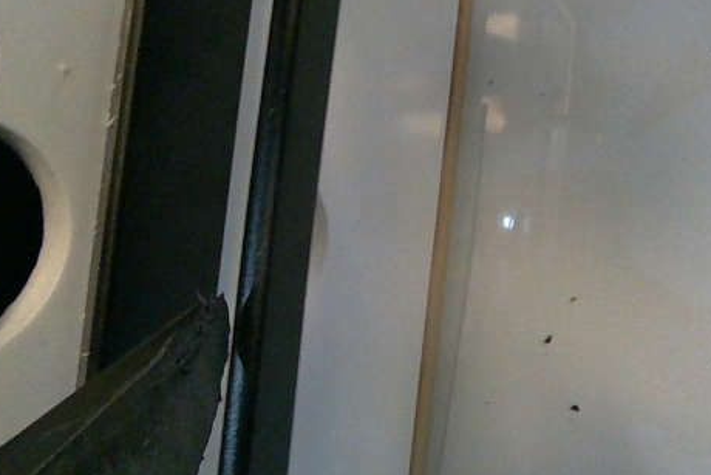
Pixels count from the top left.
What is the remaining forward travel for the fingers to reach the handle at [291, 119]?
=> Estimated 0.022 meters.
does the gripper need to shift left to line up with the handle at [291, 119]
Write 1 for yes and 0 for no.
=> 1
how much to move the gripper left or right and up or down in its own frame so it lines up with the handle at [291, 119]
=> Go 0.031 meters left and 0.026 meters up.
